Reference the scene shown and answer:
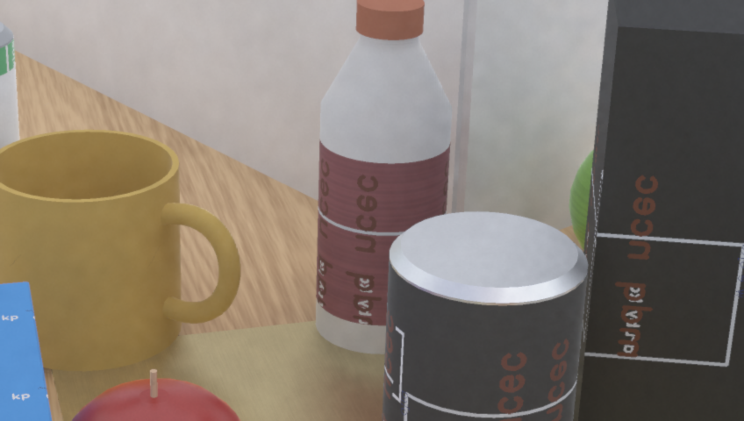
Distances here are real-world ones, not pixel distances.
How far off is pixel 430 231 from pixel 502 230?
2.8cm

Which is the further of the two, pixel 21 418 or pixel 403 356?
pixel 403 356

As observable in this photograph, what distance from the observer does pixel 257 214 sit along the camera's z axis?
88.4cm

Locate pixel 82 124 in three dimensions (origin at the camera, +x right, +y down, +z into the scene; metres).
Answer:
(-0.183, -0.055, 1.002)

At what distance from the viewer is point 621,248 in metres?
0.612

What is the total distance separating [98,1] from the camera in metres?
1.029

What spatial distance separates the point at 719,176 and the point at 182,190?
1.295 ft

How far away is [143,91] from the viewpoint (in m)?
1.015

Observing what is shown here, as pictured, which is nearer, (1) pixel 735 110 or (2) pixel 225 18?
(1) pixel 735 110

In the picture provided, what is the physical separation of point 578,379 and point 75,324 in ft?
0.731

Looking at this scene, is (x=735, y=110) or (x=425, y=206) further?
(x=425, y=206)

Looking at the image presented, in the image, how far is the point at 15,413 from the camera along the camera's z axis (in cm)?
53.7

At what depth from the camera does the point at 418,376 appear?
0.580 meters

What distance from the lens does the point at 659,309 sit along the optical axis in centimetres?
62.1

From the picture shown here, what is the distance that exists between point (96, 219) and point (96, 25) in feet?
1.244

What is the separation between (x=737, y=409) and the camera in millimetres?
636

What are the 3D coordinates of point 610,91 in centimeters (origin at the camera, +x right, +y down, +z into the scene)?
(8.9, -4.5, 59.4)
